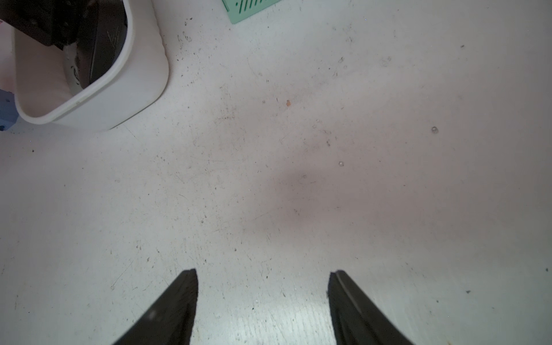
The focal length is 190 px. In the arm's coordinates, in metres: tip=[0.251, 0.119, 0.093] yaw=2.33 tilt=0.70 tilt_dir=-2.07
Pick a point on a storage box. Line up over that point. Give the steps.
Storage box: pixel (119, 89)
Going straight down, the gripper lands at: (292, 250)
Error right in the image ≈ -0.171 m
Error up in the image ≈ 0.148 m
Image right, in the arm's axes = (cos(yaw), sin(yaw)) = (cos(2.33), sin(2.33)) = (-0.688, 0.725)
Image up, in the arm's axes = (-sin(yaw), cos(yaw)) = (-0.725, -0.688)
Move = error right × image right + error up × image up = -0.171 × (-0.688, 0.725) + 0.148 × (-0.725, -0.688) = (0.010, -0.226) m
New position = tip + move = (0.251, 0.119) + (0.010, -0.226) = (0.261, -0.107) m
Length of the move = √(0.010² + (-0.226)²) = 0.226 m
Lined up to begin with (within 0.02 m)? 0.226 ≥ 0.02, so no
